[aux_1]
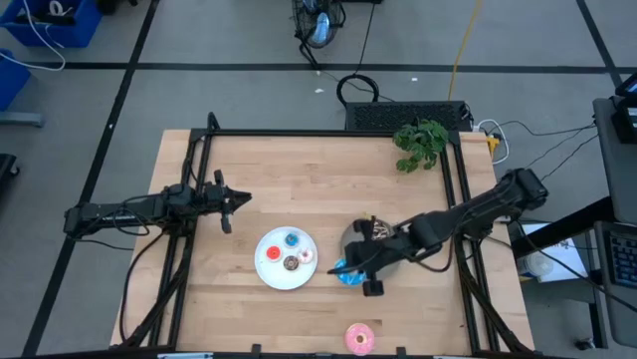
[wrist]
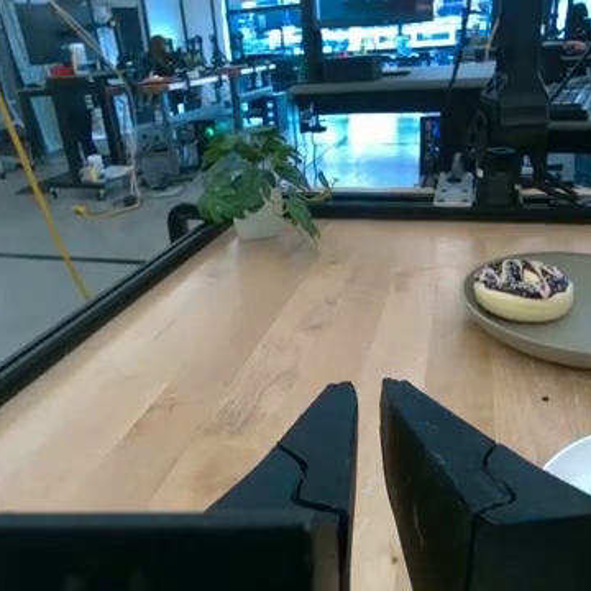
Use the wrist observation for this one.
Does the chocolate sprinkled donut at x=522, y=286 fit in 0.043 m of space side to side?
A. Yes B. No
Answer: B.
